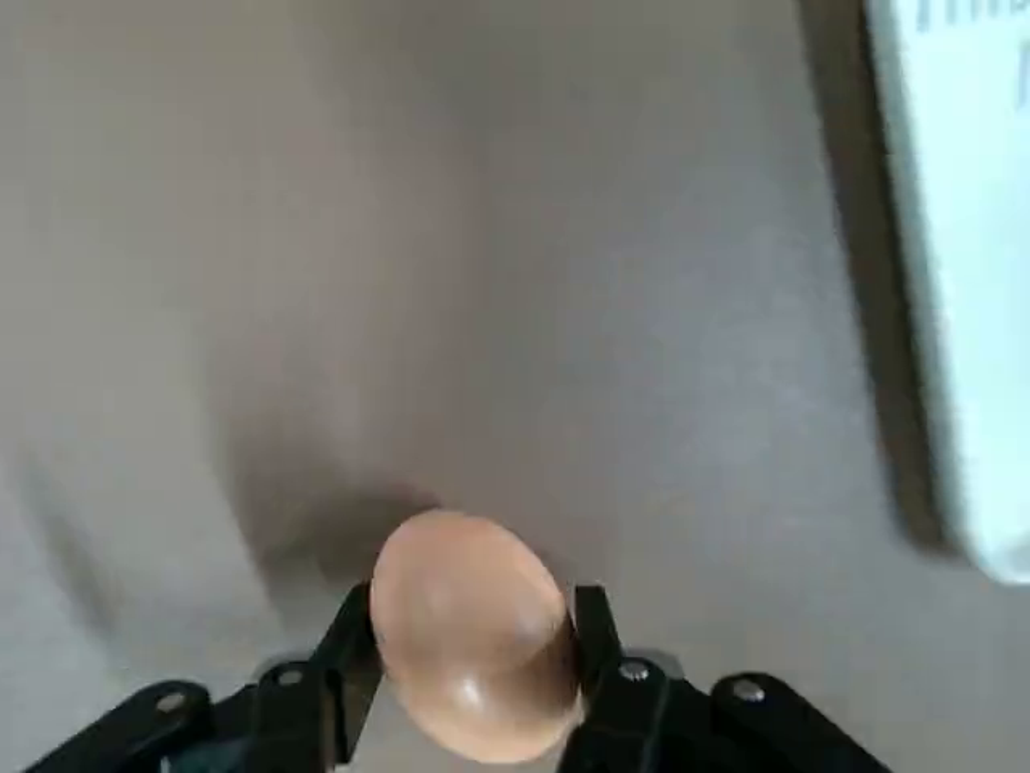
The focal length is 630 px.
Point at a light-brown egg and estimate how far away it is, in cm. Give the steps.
Position in the image: (470, 633)
Edges: (378, 654), (569, 619)
Size in the image = sqrt((569 - 378)^2 + (654 - 619)^2) = 194 px
Actual size: about 4.1 cm
Distance = focal length * actual size / size in the image = 630 * 4.1 / 194 = 13.3 cm
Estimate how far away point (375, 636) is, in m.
0.13
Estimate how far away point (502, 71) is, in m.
0.15
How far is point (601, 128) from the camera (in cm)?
15.9
